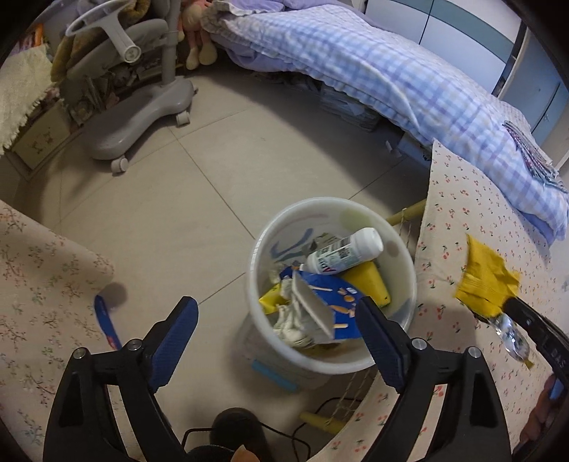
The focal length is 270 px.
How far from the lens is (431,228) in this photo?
23.7 cm

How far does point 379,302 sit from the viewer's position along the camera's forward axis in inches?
8.81

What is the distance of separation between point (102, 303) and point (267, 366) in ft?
1.496

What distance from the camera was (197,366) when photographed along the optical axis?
406 mm

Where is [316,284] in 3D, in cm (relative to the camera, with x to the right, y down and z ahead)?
(4.0, 4.6, 22.5)

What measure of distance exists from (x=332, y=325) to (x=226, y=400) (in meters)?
0.383

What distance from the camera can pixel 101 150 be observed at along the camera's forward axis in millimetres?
545

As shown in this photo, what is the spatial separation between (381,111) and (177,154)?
0.663 m

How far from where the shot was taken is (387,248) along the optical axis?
0.793 feet

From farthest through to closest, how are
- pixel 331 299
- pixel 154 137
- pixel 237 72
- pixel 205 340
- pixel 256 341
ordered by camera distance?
pixel 237 72 > pixel 154 137 > pixel 205 340 > pixel 256 341 > pixel 331 299

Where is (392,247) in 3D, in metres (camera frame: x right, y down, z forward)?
(0.134, 0.008, 0.234)

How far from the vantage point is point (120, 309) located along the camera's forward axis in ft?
1.430

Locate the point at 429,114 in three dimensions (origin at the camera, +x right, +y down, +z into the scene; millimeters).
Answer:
(366, -308, 374)

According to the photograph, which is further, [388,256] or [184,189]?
[184,189]

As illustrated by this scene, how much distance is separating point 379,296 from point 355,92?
58.0 centimetres

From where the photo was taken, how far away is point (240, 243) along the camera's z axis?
541mm

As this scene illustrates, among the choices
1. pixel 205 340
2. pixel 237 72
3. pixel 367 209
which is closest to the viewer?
pixel 367 209

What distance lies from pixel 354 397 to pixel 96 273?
62.0 centimetres

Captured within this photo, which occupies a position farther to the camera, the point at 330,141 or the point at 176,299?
the point at 330,141

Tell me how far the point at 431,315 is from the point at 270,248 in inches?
7.89

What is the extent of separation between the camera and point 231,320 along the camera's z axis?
0.460 m

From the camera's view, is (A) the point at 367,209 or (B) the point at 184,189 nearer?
(A) the point at 367,209

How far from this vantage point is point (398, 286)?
22.6cm
